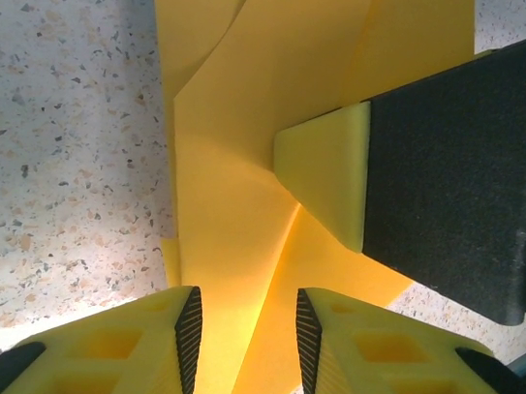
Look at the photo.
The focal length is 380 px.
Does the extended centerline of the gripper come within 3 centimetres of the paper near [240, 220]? Yep
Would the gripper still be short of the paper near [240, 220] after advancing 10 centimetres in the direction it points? Nope
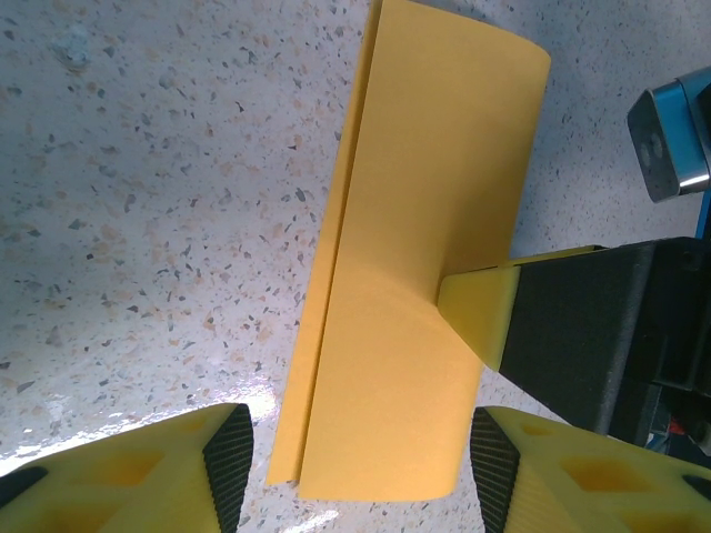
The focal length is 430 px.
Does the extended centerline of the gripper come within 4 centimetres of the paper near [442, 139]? Nope
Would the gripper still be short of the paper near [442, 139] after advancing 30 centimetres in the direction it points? Nope
